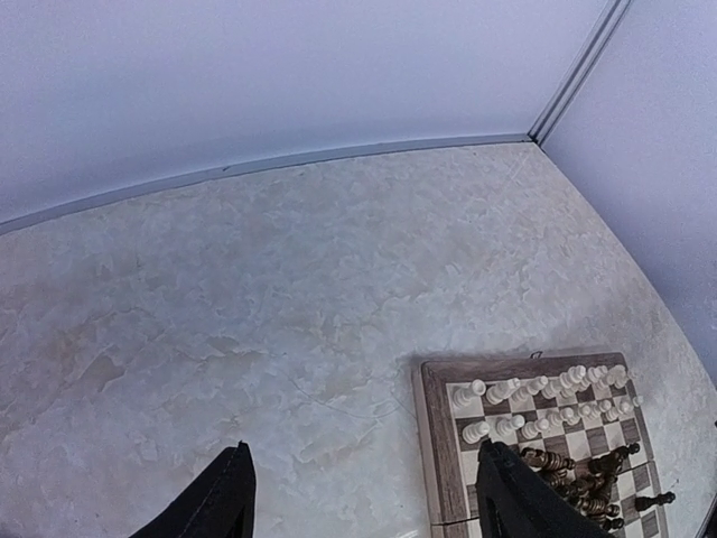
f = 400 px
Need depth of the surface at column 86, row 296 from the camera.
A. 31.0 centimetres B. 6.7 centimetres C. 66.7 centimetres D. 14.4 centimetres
A

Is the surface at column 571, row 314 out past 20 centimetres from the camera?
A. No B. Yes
B

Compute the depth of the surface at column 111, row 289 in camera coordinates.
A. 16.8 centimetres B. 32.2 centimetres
B

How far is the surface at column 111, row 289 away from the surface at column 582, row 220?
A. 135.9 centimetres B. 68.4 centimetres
B

